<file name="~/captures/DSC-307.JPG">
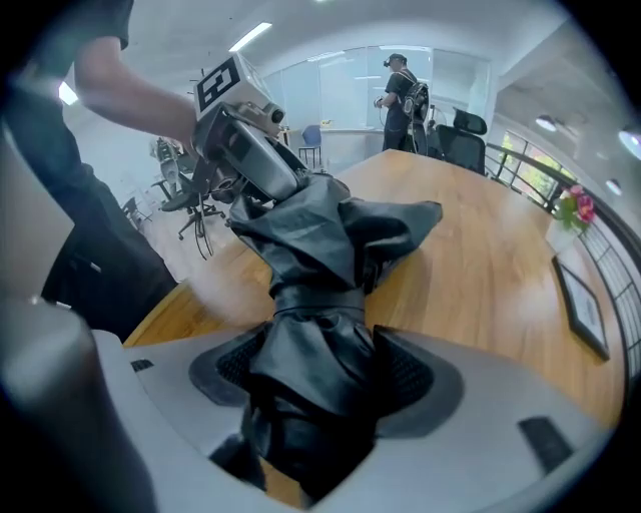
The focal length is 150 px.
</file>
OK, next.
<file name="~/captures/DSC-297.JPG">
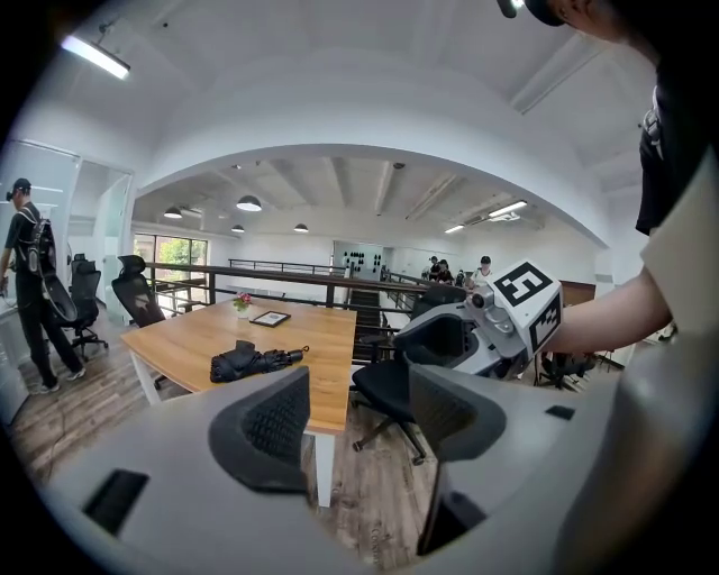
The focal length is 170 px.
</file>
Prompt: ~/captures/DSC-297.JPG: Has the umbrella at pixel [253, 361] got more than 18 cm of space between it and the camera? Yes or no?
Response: yes

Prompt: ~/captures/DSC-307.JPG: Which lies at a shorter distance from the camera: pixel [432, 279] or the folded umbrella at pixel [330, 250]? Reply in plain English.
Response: The folded umbrella at pixel [330, 250] sits closer.

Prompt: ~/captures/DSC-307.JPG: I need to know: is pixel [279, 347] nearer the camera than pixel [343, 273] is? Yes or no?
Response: yes

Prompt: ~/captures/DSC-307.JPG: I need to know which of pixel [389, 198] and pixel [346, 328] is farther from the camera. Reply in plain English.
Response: Pixel [389, 198] sits farther back.

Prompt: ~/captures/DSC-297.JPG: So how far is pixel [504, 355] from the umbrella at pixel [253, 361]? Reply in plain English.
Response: The distance is about 55.5 cm.

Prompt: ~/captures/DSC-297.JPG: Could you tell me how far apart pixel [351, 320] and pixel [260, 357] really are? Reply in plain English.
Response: About 66.9 cm apart.

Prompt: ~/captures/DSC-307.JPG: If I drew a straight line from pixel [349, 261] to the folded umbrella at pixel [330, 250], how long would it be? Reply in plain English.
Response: About 1.5 cm.

